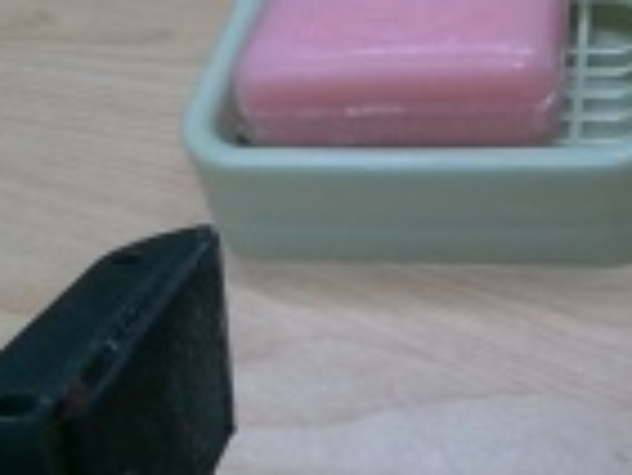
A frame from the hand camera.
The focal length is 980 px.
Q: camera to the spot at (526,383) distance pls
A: 21.0 centimeters
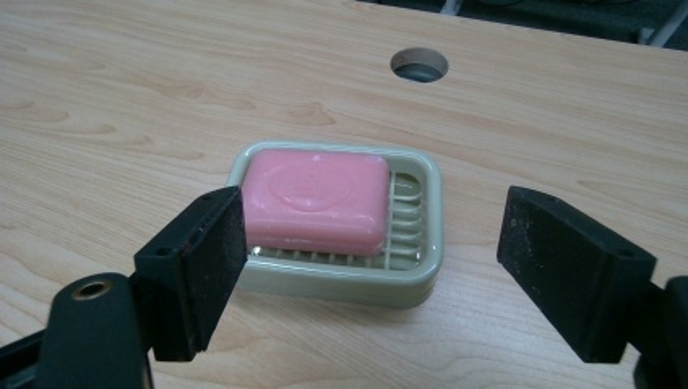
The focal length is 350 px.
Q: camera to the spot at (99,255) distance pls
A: 21.5 centimeters
